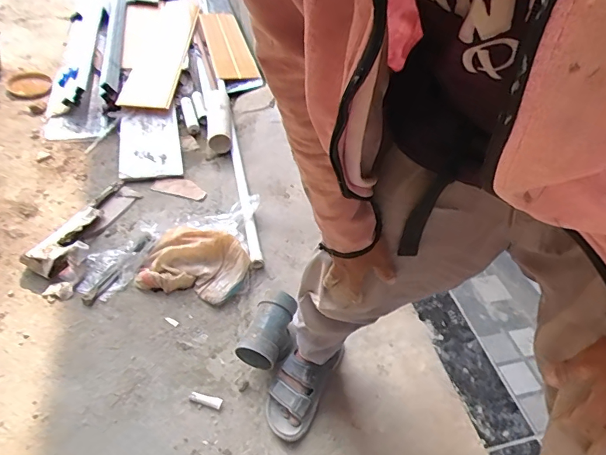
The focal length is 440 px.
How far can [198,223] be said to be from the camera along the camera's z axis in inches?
54.48

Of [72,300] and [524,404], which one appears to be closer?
[524,404]

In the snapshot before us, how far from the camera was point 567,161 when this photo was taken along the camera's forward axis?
233mm

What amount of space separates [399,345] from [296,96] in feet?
2.723

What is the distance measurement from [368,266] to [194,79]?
2.010 m

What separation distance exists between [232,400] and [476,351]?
594 millimetres

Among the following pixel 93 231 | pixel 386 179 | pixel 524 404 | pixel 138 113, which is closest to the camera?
pixel 386 179

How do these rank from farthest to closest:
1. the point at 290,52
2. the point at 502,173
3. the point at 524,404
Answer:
the point at 524,404 → the point at 290,52 → the point at 502,173

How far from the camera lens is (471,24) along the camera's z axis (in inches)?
9.01

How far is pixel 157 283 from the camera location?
1196 millimetres

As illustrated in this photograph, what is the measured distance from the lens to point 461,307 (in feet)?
3.798

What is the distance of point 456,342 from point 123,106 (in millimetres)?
1581

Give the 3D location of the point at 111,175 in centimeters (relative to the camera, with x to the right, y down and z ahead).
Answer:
(-67.6, -18.2, 155.0)

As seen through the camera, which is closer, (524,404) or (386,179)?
(386,179)

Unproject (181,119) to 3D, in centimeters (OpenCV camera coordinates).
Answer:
(-53.0, -47.1, 191.5)

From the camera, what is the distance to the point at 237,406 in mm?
1000

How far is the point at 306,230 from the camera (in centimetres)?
139.9

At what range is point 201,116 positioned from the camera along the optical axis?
194.3 centimetres

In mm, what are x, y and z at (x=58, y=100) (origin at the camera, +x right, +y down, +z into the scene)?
(-986, -511, 1772)

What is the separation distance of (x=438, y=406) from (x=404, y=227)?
2.043ft

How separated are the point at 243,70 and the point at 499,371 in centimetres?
194.6

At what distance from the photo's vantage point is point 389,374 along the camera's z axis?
1.028 meters

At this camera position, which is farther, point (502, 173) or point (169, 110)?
point (169, 110)
